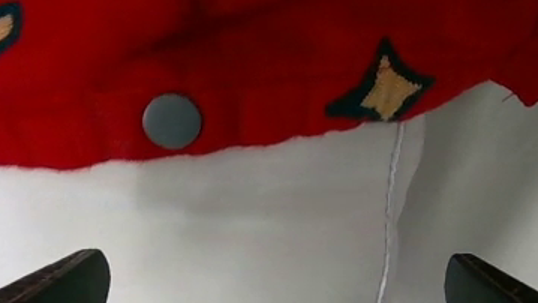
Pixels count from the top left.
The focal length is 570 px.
width (the metal snap) - 0.014 m
more distant: the pillow or the metal snap - the pillow
